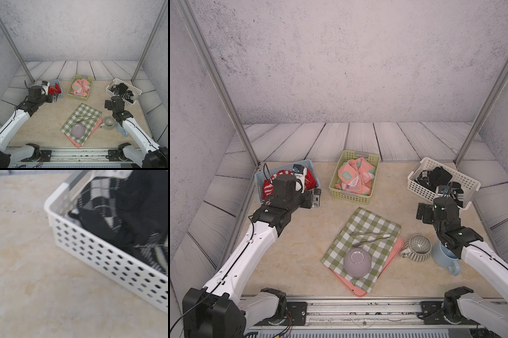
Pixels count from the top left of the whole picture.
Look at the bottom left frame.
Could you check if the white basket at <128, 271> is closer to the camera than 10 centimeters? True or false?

False

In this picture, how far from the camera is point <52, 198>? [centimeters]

Approx. 29.0 centimeters

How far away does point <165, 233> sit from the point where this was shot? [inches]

Approx. 11.2 inches

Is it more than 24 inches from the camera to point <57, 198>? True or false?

False

